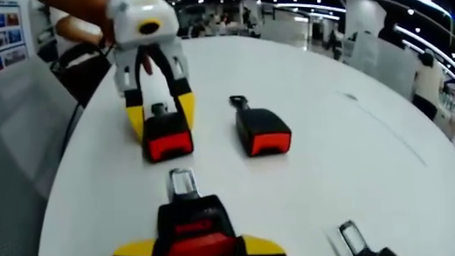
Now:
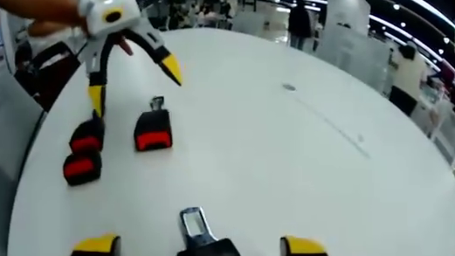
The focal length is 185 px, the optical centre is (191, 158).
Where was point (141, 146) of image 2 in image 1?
[254, 147]
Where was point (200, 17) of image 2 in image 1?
[221, 26]
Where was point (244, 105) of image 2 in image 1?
[326, 110]
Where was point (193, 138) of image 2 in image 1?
[300, 141]
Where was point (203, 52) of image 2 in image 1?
[251, 57]
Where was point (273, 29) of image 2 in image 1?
[293, 39]
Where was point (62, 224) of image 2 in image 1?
out of view
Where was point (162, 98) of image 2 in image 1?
[241, 96]
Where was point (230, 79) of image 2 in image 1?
[296, 84]
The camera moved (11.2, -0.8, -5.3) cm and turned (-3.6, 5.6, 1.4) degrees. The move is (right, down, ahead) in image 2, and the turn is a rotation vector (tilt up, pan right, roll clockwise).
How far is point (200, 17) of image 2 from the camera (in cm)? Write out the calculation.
Same point in image 1: (221, 26)
Lens distortion: too large to triangulate
Estimated depth ≈ 419.2 cm
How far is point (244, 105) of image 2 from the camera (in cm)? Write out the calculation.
Same point in image 1: (326, 110)
Lens distortion: too large to triangulate
Estimated depth ≈ 32.5 cm
